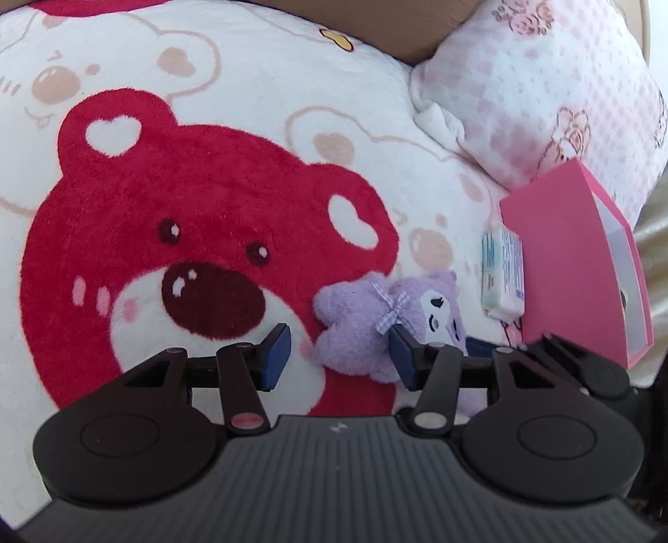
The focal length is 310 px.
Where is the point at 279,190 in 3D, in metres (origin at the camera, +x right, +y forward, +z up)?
(-0.034, 0.176, 0.041)

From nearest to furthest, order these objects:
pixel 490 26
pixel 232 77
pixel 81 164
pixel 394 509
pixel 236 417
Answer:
1. pixel 394 509
2. pixel 236 417
3. pixel 81 164
4. pixel 232 77
5. pixel 490 26

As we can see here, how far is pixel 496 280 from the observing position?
23.7cm

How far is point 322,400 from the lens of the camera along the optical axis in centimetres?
15.0

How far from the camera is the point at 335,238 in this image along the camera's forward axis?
18.6 centimetres

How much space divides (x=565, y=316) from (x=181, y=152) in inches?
12.15

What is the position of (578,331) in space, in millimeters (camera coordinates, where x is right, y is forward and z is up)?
(199, 197, -59)

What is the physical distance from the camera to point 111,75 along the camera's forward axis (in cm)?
13.6

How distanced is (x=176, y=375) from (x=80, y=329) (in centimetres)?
7.6

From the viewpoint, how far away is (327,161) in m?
0.201

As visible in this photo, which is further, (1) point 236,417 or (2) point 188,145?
(2) point 188,145

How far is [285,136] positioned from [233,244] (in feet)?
0.275

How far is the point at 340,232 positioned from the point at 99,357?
0.150m

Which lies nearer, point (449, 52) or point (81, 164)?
point (81, 164)

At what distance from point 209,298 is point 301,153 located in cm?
10.8

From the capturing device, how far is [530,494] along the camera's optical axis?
0.114 ft

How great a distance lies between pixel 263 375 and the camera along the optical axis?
93 mm

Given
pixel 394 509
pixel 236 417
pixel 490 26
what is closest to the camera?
pixel 394 509

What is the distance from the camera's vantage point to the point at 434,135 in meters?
0.267

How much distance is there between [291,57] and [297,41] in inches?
1.19

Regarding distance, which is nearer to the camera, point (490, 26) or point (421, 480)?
point (421, 480)

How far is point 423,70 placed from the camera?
277 millimetres

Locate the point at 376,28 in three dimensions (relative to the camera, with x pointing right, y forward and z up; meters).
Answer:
(0.040, 0.256, 0.241)
